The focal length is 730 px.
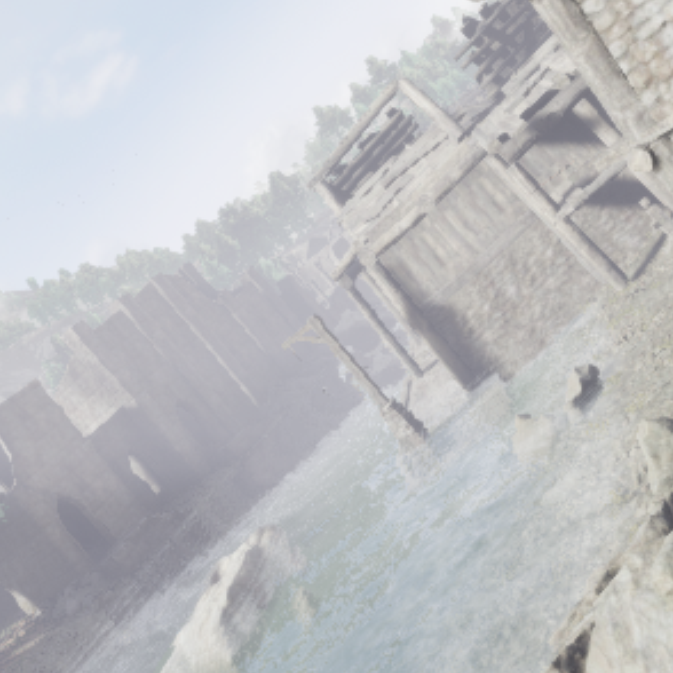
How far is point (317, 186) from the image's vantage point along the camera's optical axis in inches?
1110

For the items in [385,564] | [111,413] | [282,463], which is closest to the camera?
[385,564]

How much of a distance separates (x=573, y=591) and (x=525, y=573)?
193 centimetres

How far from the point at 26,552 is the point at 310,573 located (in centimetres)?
2163

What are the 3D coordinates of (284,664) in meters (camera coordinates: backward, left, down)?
(-18.52, 1.40, 8.03)

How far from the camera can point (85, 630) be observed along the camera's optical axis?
31.9 m

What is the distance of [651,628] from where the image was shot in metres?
8.06

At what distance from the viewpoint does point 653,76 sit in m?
8.29

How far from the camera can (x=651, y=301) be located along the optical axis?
735 inches

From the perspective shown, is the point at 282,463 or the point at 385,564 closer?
the point at 385,564

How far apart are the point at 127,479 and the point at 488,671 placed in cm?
3511

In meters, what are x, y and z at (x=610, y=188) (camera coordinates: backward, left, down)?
(-22.49, -7.80, -4.40)

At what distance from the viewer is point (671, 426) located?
10992 mm

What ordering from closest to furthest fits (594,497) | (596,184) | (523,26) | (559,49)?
(594,497) → (596,184) → (559,49) → (523,26)

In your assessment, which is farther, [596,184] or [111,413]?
[111,413]

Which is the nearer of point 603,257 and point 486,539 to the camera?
point 486,539

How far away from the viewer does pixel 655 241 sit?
21988 millimetres

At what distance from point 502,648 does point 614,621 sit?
3.82 metres

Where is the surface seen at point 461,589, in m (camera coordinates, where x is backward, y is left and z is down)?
(-14.74, -2.25, 4.77)

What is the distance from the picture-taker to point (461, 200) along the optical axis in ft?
76.2

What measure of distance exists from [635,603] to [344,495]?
19.7 meters

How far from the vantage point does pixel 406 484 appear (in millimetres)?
22944

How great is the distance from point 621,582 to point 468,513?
349 inches
